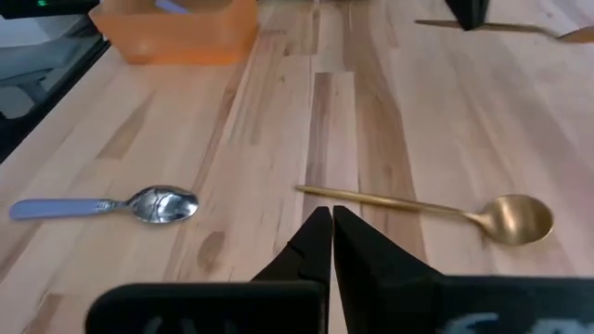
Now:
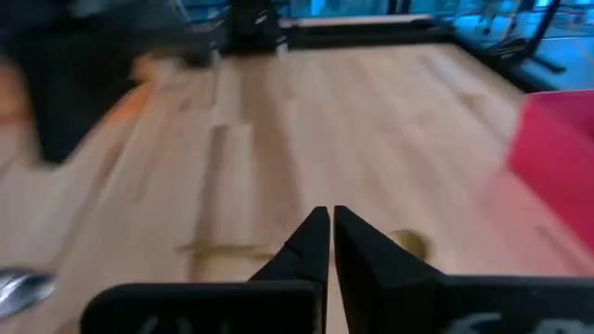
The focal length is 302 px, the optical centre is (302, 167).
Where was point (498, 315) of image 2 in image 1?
on the gripper
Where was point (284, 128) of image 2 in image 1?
[388, 78]
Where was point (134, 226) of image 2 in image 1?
[253, 164]
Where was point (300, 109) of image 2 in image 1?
[405, 58]
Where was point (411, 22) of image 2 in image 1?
out of view
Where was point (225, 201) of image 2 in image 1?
[332, 148]
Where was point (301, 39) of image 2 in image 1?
out of view
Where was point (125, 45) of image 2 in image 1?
out of view
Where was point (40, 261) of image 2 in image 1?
[185, 184]
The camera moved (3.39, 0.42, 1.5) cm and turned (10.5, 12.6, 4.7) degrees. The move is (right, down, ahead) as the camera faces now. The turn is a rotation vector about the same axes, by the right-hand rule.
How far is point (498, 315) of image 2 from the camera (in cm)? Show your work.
In image 1: it moves with the camera, so can't triangulate
Depth ≈ 3.6 cm
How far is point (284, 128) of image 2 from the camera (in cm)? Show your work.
In image 1: (388, 78)
Lens distortion: small
With the camera's turn undone = (388, 78) rotated by (-10.5, -12.6, -4.7) degrees = (313, 134)
Disparity in x = 313 - 284 = 29 px
Pixels from centre = 313 - 302 = 11 px
Depth = (focal length · move right - pixels from centre · move ahead) / disparity = (302 · 3.39 - 11 · 1.5) / 29 = (1023.78 - 16.5) / 29 = 1007.28 / 29 = 34.7 cm
